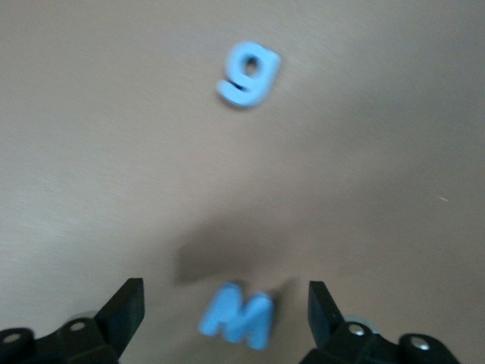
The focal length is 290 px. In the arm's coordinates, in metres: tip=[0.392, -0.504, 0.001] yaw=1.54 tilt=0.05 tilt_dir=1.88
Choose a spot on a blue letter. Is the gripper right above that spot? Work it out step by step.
Blue letter: at (245, 90)
Going straight down, the gripper lands at: (226, 296)
Offset right in the picture ≈ 0.013 m
Offset up in the picture ≈ 0.113 m
Picture right, in the arm's axes = (cos(yaw), sin(yaw)) = (cos(1.54), sin(1.54)) = (0.031, 1.000)
Picture up, in the arm's axes = (-sin(yaw), cos(yaw)) = (-1.000, 0.031)
Move = offset right × picture right + offset up × picture up = 0.013 × (0.031, 1.000) + 0.113 × (-1.000, 0.031) = (-0.113, 0.017) m
Goal = tip + move = (0.392, -0.504) + (-0.113, 0.017) = (0.279, -0.487) m
Distance to move = √((-0.113)² + 0.017²) = 0.114 m
Lined up (within 0.02 m)? 0.114 ≥ 0.02, so no
